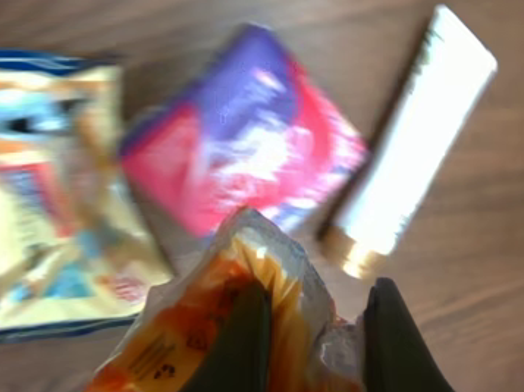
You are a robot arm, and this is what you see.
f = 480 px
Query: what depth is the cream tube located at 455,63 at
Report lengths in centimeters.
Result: About 37.3 centimeters
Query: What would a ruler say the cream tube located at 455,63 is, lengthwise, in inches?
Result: About 8.3 inches
